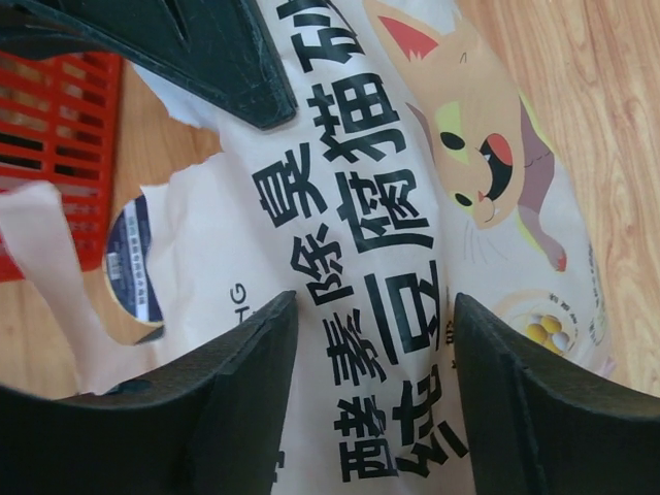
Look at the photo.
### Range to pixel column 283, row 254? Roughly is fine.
approx. 15 centimetres

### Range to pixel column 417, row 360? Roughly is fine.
approx. 13 centimetres

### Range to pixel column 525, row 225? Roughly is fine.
approx. 18 centimetres

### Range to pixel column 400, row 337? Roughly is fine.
approx. 13 centimetres

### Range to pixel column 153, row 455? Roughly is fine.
approx. 6 centimetres

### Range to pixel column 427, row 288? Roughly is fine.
approx. 13 centimetres

